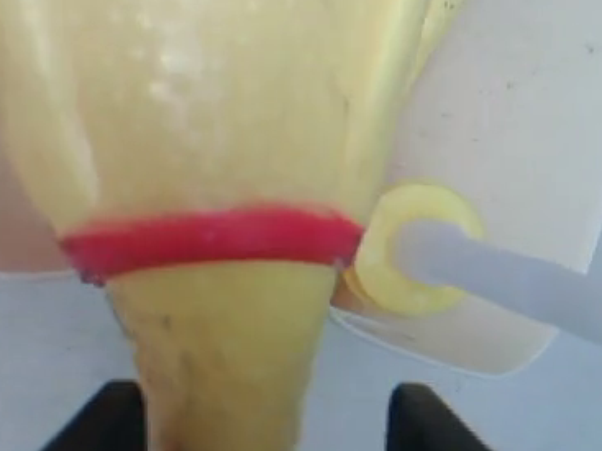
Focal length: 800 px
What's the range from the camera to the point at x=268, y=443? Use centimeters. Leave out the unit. 12.7
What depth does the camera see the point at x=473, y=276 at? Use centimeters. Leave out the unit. 18.8
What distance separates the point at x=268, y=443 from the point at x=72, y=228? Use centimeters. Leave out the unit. 4.6
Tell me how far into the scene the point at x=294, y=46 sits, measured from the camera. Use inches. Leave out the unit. 4.9
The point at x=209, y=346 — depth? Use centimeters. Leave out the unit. 12.3
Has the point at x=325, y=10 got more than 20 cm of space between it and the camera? No.
